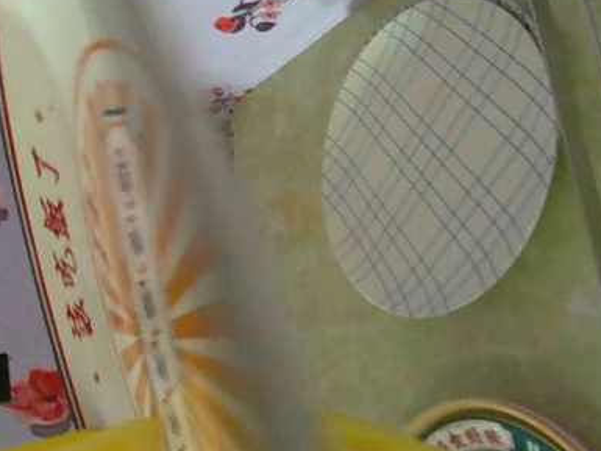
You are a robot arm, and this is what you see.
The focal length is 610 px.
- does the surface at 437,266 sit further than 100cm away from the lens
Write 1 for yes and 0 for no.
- 0
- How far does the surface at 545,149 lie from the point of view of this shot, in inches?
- Maybe 15.9in.
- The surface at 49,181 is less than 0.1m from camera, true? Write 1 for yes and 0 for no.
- 0
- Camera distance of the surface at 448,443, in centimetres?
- That's 45.2cm.
